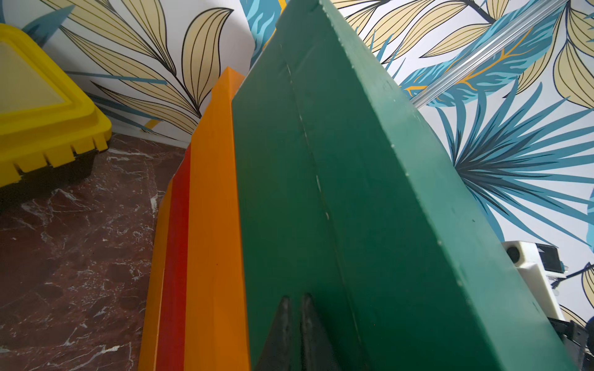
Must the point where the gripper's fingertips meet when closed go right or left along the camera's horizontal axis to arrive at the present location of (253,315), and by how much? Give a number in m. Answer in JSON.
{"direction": "left", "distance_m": 0.027}

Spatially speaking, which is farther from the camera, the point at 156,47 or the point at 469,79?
the point at 469,79

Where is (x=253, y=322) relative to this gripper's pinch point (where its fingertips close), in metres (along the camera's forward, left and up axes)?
(0.031, 0.026, -0.028)

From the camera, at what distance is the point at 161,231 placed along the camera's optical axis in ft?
1.25

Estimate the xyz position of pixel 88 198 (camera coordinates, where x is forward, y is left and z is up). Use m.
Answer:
(0.389, 0.389, -0.025)

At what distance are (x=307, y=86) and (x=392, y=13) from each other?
0.51 m

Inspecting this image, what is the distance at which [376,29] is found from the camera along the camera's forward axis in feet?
1.61

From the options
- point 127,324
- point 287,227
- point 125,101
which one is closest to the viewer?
point 287,227

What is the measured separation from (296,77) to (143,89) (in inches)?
18.63

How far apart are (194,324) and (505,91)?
849mm

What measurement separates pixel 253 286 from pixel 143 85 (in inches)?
19.85

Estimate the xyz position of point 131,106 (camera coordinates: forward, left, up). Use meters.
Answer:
(0.472, 0.377, 0.167)

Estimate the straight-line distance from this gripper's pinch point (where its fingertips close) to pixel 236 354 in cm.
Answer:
7.1

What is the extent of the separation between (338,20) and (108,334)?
0.50m

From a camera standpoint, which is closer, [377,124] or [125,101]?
[377,124]

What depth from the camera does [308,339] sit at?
0.07 meters

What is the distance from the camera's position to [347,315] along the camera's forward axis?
0.268 ft

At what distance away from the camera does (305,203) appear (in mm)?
111

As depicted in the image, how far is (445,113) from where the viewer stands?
26.48 inches

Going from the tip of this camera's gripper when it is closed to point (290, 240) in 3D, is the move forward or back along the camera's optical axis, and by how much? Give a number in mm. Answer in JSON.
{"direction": "forward", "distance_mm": 19}

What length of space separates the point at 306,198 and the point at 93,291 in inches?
17.22

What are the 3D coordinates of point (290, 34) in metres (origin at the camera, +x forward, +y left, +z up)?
(0.150, 0.005, 0.101)

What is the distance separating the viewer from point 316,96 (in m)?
0.12

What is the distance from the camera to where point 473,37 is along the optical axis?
1.889 feet

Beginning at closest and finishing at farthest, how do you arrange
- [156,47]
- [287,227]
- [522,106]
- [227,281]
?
1. [287,227]
2. [227,281]
3. [156,47]
4. [522,106]

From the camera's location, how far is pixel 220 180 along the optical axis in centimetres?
19.9

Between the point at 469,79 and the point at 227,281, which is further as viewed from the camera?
the point at 469,79
